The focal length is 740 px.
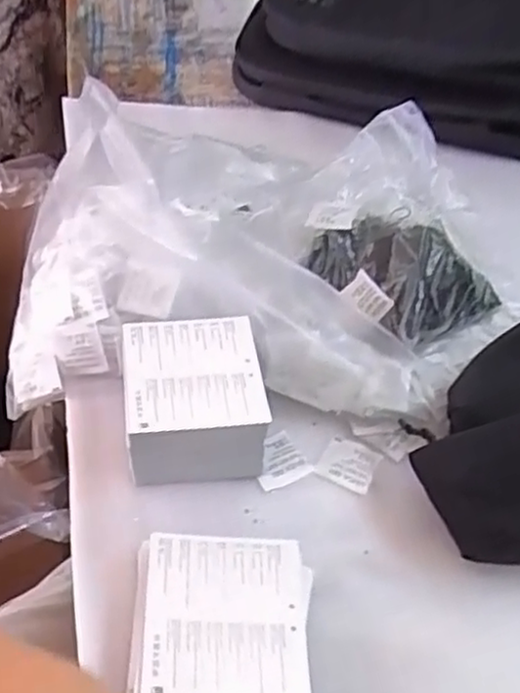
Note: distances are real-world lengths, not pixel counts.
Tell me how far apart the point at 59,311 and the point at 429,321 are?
283 mm

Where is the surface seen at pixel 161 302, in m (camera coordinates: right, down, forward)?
(-0.073, -0.032, 0.547)

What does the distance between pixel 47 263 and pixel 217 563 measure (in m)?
0.28

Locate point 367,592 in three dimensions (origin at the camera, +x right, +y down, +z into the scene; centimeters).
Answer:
(6.7, 15.5, 46.0)

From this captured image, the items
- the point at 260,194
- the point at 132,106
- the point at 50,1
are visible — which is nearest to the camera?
the point at 260,194

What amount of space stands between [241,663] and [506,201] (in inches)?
20.86

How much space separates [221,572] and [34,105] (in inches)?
47.55

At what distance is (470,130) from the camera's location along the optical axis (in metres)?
0.84

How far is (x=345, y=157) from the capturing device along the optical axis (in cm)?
68.6

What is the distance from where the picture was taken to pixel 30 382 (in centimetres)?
54.7

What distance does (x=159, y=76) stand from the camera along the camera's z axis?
0.91 m

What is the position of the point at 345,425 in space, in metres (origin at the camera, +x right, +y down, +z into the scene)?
(0.062, 0.059, 0.547)

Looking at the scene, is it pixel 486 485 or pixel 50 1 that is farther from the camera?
pixel 50 1

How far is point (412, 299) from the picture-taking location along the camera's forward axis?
1.806 ft

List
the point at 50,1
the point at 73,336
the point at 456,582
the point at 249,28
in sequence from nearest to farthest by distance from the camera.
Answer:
the point at 456,582 < the point at 73,336 < the point at 249,28 < the point at 50,1

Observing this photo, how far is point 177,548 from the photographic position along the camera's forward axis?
1.408ft

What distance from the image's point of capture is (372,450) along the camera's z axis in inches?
21.18

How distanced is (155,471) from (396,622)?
17.9 centimetres

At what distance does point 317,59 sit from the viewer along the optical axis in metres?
0.82

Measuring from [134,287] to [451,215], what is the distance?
310mm

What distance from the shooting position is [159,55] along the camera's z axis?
95.6 cm

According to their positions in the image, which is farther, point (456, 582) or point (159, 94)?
point (159, 94)
